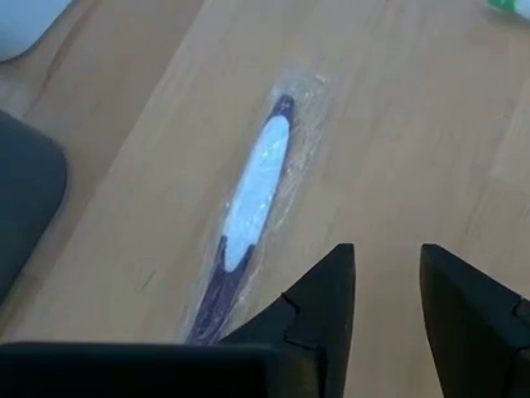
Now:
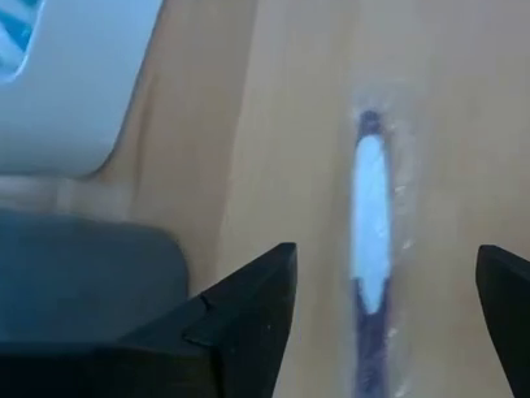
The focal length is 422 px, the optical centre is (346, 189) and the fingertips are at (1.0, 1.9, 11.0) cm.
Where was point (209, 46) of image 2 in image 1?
out of view
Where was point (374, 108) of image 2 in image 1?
[293, 94]
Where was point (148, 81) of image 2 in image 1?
out of view
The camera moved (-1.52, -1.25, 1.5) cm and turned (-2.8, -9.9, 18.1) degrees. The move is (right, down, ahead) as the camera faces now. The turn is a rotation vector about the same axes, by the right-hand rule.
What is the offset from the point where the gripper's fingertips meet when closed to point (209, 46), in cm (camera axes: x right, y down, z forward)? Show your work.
Match in image 1: out of view, so can't triangulate
Estimated depth ≈ 18.2 cm
Right of the camera = (x − centre x) × depth / focal length = (209 − 346) × 18.2 / 422 = -5.9 cm
Down from the camera = (y − centre y) × depth / focal length = (46 − 189) × 18.2 / 422 = -6.2 cm
From the fingertips = (right, down, depth) − fingertips = (-5.9, -6.2, 18.2) − (1.0, 1.9, 11.0) = (-6.9, -8.1, 7.2) cm
Would the fingertips close on that exact spot? no
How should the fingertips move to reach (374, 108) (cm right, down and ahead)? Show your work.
Match in image 1: (293, 94)
Lens distortion: small
Without the rotation = (293, 94) rotated by (2.8, 9.9, -18.1) degrees = (335, 84)
Parallax in x = 335 − 374 = -39 px
Pixels from centre = 335 − 346 = -11 px
Depth = (focal length × move right − pixels from centre × move ahead) / parallax = (422 × (-1.52) − (-11) × 1.5) / (-39) = (-641.44 − (-16.5)) / (-39) = -624.94 / (-39) = 16.0 cm
Right of the camera = (x − centre x) × depth / focal length = (374 − 346) × 16.0 / 422 = 1.1 cm
Down from the camera = (y − centre y) × depth / focal length = (108 − 189) × 16.0 / 422 = -3.1 cm
From the fingertips = (right, down, depth) − fingertips = (1.1, -3.1, 16.0) − (1.0, 1.9, 11.0) = (0.1, -5.0, 5.0) cm
Would the fingertips close on that exact spot? no
